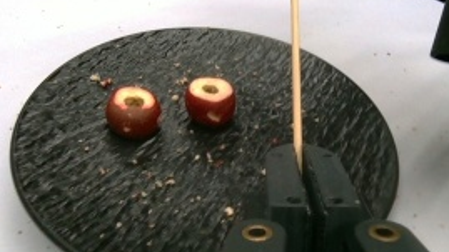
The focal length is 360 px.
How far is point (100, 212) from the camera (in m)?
0.161
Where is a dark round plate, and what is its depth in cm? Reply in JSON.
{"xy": [131, 201], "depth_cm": 17.3}
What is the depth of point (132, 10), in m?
0.326
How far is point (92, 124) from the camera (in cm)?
20.2
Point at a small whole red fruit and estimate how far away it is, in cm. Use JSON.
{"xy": [134, 109], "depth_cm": 19.6}
